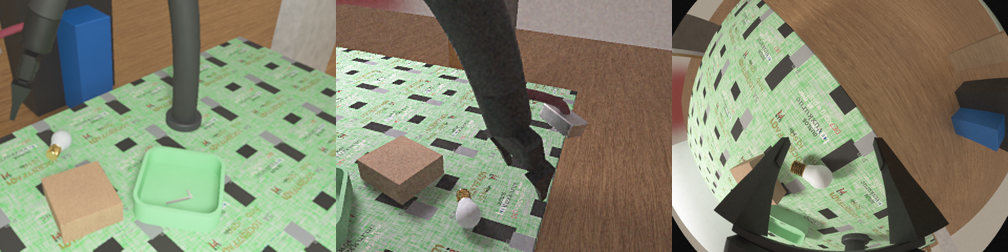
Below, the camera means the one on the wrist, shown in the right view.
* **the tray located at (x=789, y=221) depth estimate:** 227 millimeters.
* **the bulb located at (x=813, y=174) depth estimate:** 177 millimeters.
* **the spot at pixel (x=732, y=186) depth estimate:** 291 millimeters.
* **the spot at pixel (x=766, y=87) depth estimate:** 195 millimeters.
